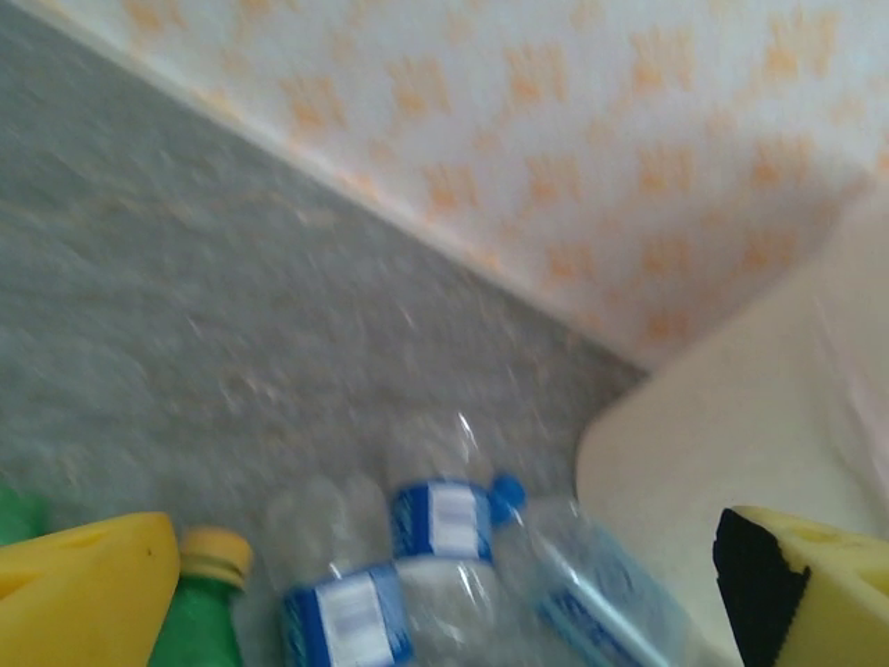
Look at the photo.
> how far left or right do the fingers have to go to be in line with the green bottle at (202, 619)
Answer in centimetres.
left: 9.5 centimetres
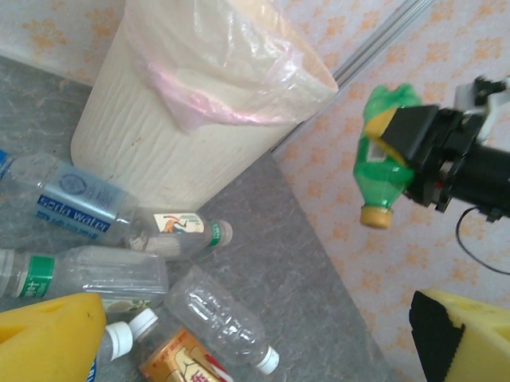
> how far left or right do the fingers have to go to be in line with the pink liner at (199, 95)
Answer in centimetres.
left: 5.4 centimetres
